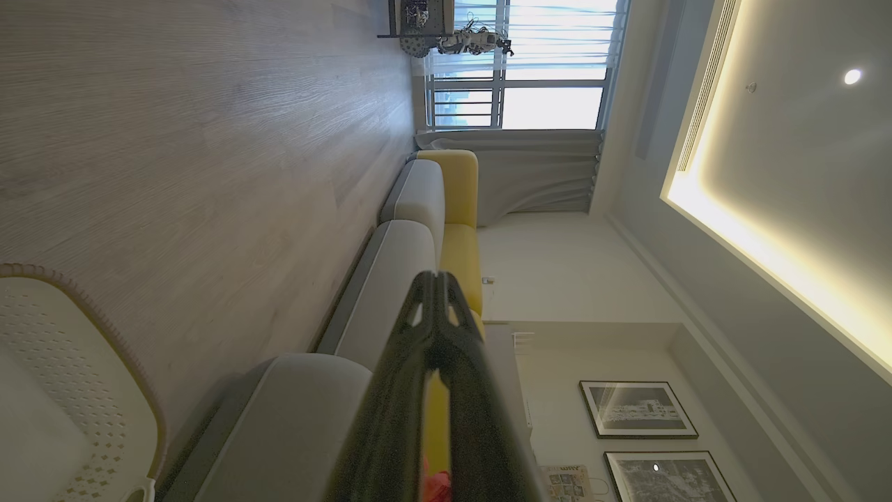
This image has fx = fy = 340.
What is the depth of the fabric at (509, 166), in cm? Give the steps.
Actual size ≈ 90.3 cm
Opposite edges: (509, 130), (509, 212)
Size in pixels = 212 − 130 = 82 px
Depth = focal length × actual size ÷ size in pixels = 340 × 90.3 ÷ 82 = 374.4 cm
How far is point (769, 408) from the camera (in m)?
2.004
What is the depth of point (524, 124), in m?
3.877
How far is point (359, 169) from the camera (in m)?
1.715
